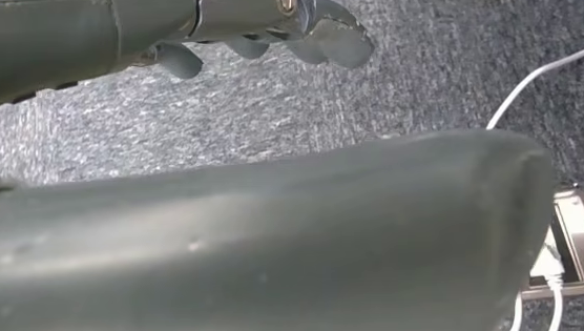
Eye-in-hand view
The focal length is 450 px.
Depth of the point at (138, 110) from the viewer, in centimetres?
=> Roughly 65.7 cm
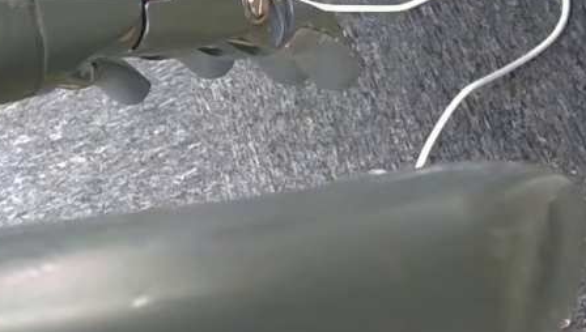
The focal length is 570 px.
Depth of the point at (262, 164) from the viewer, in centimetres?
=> Roughly 58.7 cm
